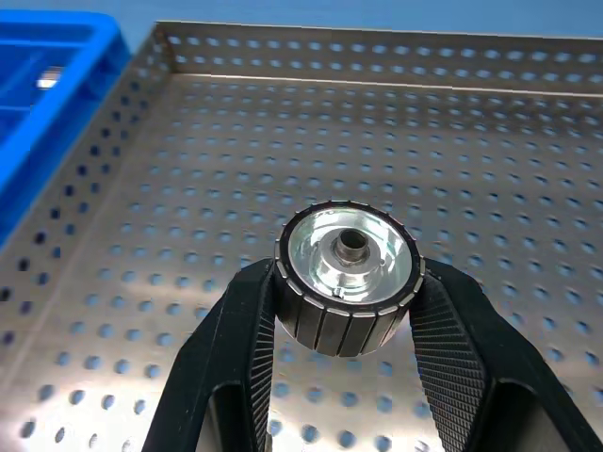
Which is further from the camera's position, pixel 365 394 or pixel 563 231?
pixel 563 231

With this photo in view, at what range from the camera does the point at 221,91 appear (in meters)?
0.302

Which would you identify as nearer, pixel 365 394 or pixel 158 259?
pixel 365 394

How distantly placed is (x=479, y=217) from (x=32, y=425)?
264 millimetres

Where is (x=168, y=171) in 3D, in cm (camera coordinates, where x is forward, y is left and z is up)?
(25.6, 8.9, 3.8)

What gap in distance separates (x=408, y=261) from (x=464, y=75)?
260 mm

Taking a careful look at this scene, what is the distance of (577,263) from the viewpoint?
0.694 feet

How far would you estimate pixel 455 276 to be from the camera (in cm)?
8.2

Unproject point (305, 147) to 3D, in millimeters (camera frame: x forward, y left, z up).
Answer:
(268, -7, 57)

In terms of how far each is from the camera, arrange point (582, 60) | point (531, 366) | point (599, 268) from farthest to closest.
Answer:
point (582, 60)
point (599, 268)
point (531, 366)

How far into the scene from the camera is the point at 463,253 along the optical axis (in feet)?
0.710

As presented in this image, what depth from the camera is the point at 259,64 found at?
30.4 centimetres

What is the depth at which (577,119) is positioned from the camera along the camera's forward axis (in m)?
0.275

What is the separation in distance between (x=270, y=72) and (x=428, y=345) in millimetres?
278

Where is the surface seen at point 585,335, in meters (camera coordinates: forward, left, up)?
(0.188, -0.150, -0.057)

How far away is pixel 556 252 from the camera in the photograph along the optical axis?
0.216 m

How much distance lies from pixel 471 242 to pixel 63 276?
239mm

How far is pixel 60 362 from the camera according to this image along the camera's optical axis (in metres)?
0.186

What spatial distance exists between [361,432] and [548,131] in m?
0.251

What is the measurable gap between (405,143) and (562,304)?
0.140 m

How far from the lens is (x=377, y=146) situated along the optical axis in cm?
26.6

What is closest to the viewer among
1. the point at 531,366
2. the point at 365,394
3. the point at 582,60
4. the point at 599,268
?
the point at 531,366

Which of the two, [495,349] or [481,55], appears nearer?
[495,349]
